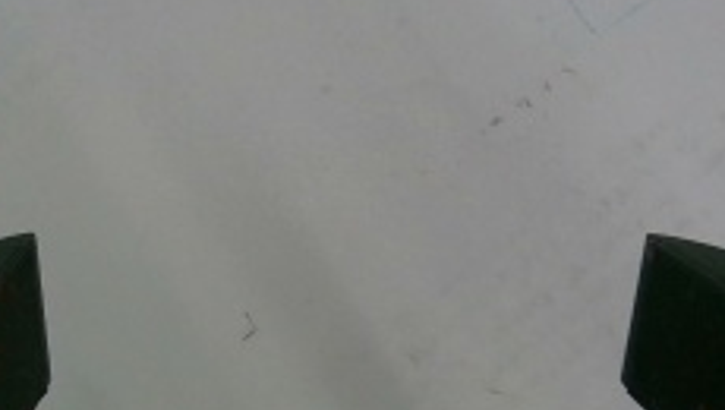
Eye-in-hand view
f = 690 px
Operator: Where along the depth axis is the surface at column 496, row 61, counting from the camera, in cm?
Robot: Around 23 cm.
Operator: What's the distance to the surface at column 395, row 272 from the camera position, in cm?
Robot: 22 cm from the camera.
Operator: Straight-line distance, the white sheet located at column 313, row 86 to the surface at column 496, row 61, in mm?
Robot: Around 60 mm.
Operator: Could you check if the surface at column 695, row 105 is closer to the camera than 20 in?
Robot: Yes
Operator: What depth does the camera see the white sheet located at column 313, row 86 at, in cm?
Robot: That's 23 cm.
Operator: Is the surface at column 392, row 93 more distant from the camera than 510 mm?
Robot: No
